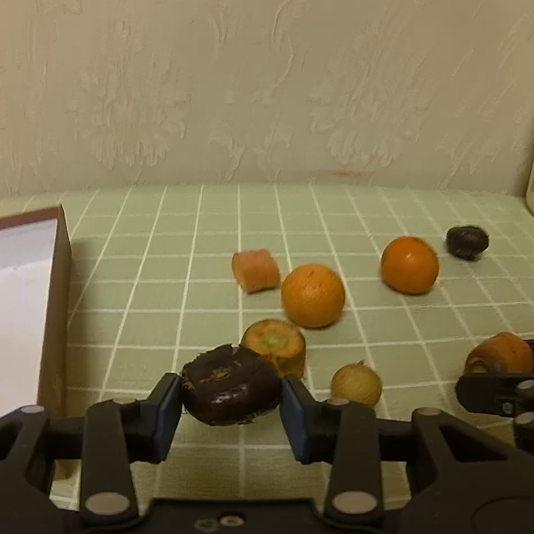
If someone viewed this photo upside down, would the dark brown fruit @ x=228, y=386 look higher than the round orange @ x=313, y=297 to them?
yes
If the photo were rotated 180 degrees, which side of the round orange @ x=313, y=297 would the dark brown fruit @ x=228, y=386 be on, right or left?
right
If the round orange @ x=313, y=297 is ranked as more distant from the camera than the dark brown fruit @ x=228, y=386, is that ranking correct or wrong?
correct
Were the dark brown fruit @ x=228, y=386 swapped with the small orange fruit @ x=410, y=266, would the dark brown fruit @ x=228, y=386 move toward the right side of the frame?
yes
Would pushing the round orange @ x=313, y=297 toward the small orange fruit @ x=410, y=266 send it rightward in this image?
yes
